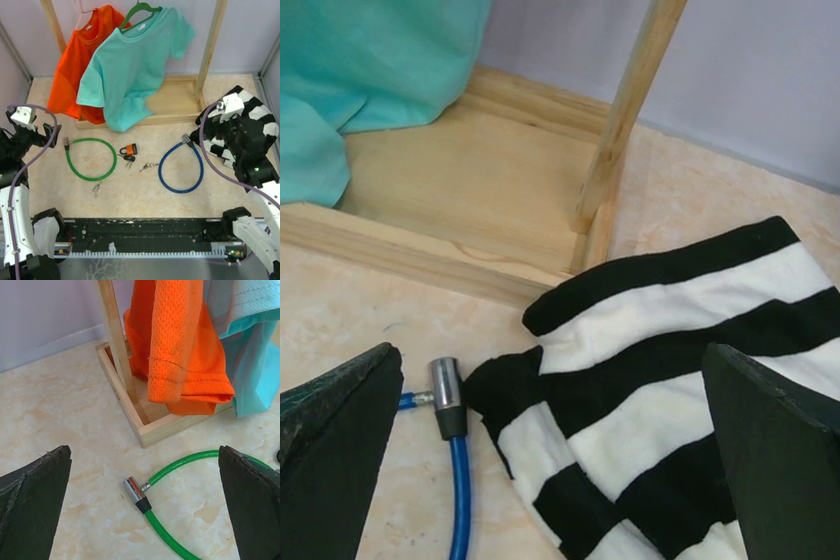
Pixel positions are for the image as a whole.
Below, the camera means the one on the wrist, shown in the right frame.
Which way should I jog the tool to line it up with the black-and-white striped cloth at (681,350), left or right?
right
what depth is the black-and-white striped cloth at (681,350) at
[cm]
42.1 centimeters
